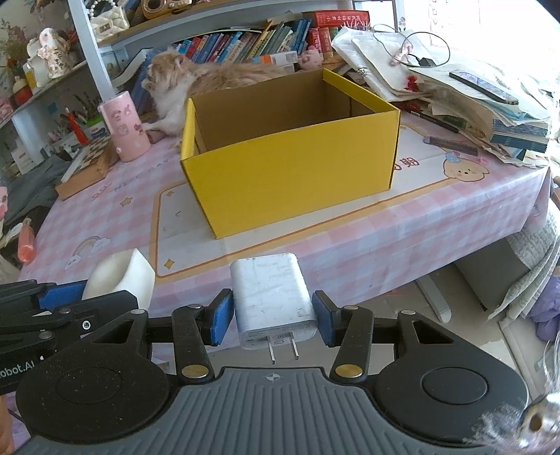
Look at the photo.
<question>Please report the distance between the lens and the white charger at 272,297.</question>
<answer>12.6 cm.</answer>
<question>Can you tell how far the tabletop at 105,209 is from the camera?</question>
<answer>42.0 cm.</answer>
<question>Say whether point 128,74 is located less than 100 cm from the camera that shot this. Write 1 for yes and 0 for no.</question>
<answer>1</answer>
